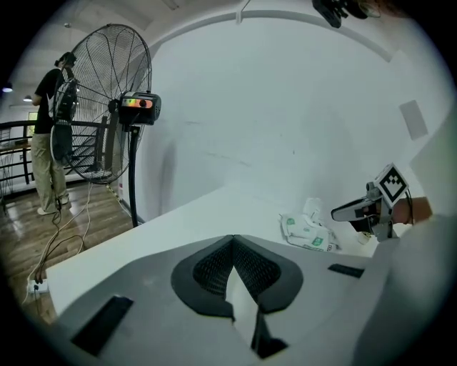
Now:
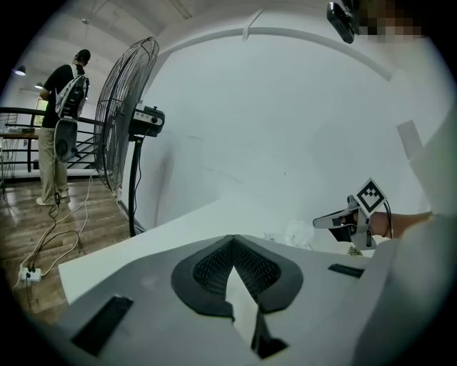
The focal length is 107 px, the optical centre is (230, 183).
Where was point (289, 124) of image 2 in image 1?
[294, 101]
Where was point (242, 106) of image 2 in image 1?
[243, 86]
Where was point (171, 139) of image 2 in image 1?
[169, 126]
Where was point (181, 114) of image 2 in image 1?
[178, 100]
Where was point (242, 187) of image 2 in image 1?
[249, 169]
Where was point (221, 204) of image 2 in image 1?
[227, 188]
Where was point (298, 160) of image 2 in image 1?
[305, 138]
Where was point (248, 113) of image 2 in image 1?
[250, 92]
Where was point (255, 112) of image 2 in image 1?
[258, 91]
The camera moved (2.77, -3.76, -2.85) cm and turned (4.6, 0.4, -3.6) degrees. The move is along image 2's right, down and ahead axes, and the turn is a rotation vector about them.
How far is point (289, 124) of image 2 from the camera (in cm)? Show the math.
Same point in image 1: (294, 101)
Lens distortion: too large to triangulate
Depth by eye ~ 43.5 cm
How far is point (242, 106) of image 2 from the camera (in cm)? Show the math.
Same point in image 1: (243, 86)
Lens distortion: too large to triangulate
Depth by eye ~ 50.1 cm
